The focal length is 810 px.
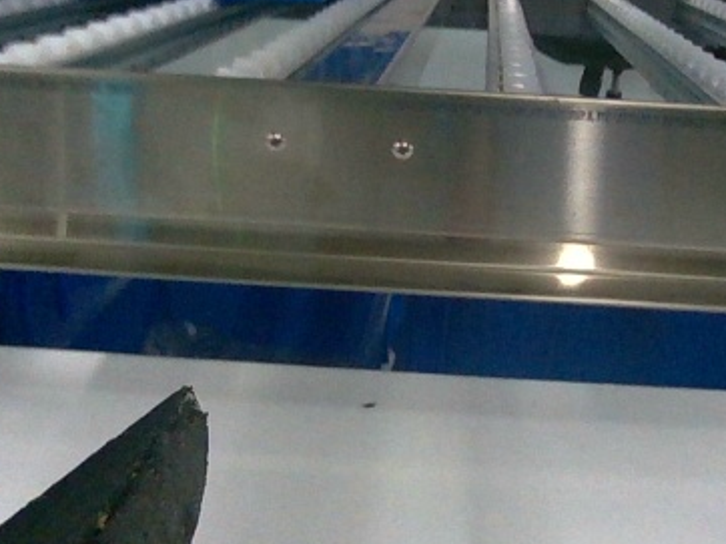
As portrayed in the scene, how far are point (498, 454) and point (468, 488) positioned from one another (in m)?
0.03

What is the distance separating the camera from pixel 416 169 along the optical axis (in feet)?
1.20

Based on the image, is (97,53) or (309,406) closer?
(309,406)

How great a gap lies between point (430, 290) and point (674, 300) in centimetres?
11.9

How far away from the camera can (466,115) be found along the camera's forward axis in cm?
35.1

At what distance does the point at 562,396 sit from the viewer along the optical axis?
1.469 feet

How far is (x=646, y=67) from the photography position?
763 millimetres

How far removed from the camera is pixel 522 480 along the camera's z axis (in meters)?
0.40

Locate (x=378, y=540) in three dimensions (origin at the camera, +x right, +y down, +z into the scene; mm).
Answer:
(8, 123, 374)

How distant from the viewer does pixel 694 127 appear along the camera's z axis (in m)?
0.34

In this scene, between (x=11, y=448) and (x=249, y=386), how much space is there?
120mm

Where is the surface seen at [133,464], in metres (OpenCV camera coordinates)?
(-0.023, 0.020, 0.087)

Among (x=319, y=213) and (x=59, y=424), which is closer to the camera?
(x=319, y=213)

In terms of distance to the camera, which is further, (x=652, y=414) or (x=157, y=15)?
(x=157, y=15)

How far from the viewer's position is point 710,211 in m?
0.35

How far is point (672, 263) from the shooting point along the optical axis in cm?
37.0

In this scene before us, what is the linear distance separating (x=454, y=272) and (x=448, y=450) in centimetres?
9.7
